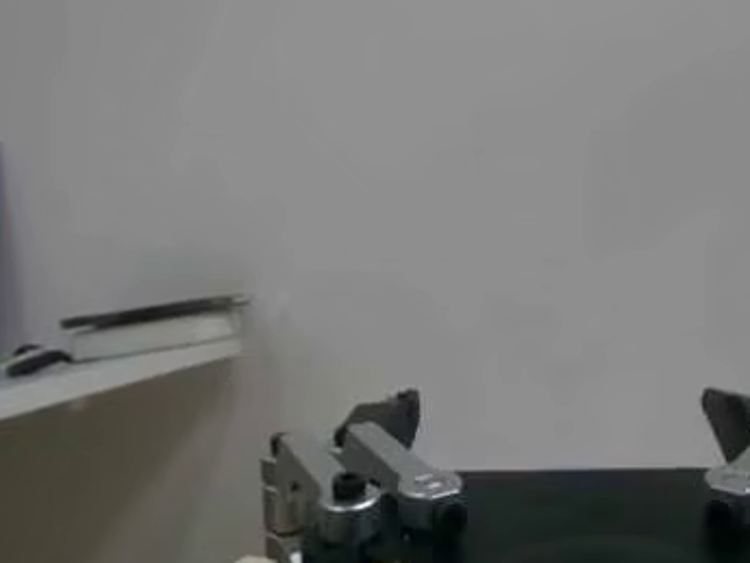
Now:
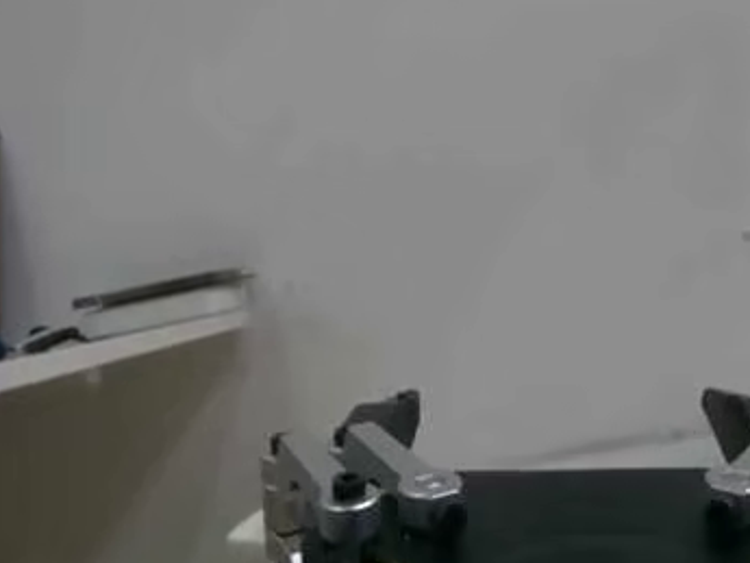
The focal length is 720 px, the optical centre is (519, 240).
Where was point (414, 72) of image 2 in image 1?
[421, 102]
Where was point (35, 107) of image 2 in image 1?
[36, 120]
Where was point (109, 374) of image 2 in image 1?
[96, 404]
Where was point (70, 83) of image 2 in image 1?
[72, 98]
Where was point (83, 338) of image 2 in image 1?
[71, 360]
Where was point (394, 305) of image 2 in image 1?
[391, 337]
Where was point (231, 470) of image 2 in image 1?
[216, 499]
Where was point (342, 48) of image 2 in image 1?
[349, 74]
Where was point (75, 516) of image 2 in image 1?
[52, 540]
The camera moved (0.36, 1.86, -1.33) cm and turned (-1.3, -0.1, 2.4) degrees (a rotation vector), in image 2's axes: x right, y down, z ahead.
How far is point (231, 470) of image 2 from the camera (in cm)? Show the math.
In image 1: (216, 499)
Lens distortion: small
With the camera's turn undone = (216, 499) rotated by (1.3, 0.1, -2.4) degrees = (231, 493)
Parallax in y = 493 - 470 = 23 px
Pixels from centre = 493 - 240 = 253 px
Depth = (focal length * move down - pixels from centre * move ahead) / parallax = (720 * 1.86 - 253 * (-1.33)) / 23 = (1339.2 - (-336.49)) / 23 = 1675.69 / 23 = 72.9 cm
